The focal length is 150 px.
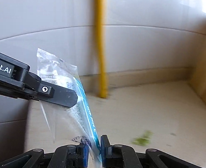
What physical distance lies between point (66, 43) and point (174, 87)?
0.333 meters

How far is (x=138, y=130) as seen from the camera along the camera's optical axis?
30.3 cm

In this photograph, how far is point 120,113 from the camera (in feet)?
1.138

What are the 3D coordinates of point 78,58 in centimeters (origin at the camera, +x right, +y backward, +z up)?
(-5.9, -38.3, 6.4)

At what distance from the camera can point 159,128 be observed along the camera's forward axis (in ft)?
1.013

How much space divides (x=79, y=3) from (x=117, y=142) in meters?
0.300

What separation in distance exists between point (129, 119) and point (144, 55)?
0.194 metres

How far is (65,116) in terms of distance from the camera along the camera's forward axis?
0.138 metres

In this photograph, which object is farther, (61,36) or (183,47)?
(183,47)

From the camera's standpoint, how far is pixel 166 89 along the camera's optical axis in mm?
437

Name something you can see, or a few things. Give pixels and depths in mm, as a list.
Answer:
- wrapper (63, 74): 163 mm
- counter (169, 112): 353 mm
- yellow pipe (101, 45): 361 mm

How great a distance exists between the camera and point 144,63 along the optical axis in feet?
1.446

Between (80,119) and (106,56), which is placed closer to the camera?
(80,119)

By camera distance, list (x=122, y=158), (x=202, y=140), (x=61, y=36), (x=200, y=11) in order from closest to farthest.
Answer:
1. (x=122, y=158)
2. (x=202, y=140)
3. (x=61, y=36)
4. (x=200, y=11)

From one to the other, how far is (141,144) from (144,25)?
0.288 meters

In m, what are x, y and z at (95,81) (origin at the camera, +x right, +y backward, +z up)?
(-0.020, -0.410, 0.005)

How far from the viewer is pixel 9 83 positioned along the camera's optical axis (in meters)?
0.097

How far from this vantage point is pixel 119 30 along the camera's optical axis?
14.73 inches
